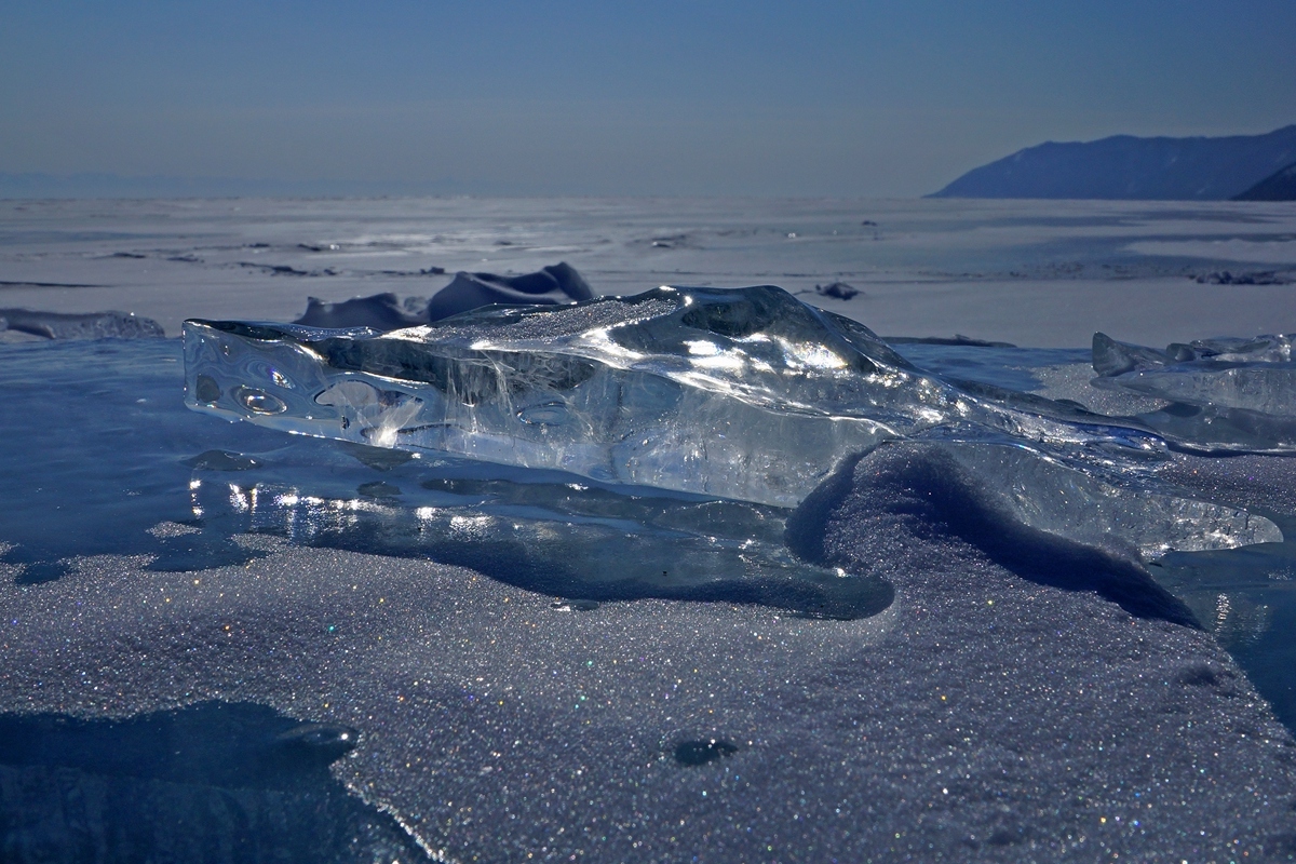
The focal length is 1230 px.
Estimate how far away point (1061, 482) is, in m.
0.783
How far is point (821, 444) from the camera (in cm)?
86.4
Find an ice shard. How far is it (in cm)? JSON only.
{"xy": [699, 410], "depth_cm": 90.1}
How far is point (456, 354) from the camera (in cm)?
96.8
